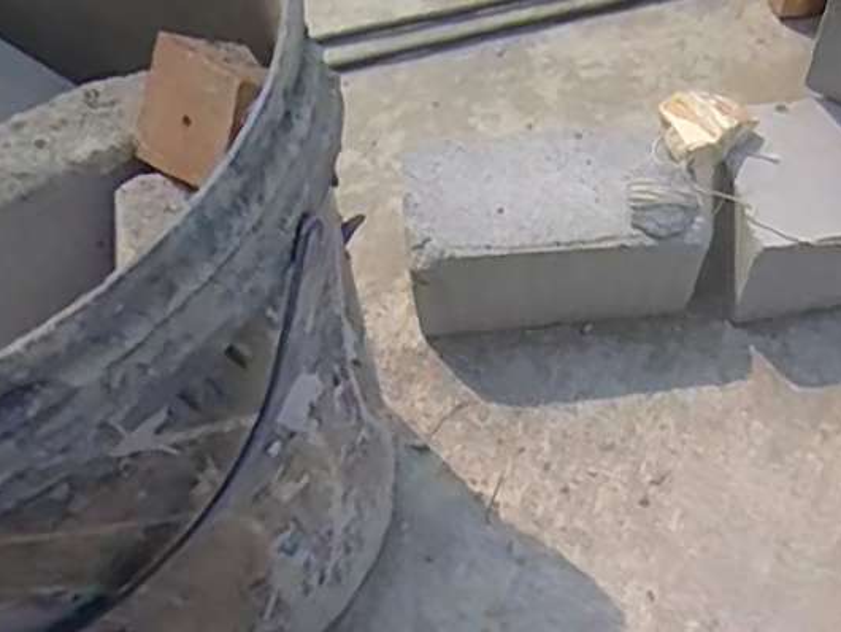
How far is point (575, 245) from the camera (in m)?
0.604
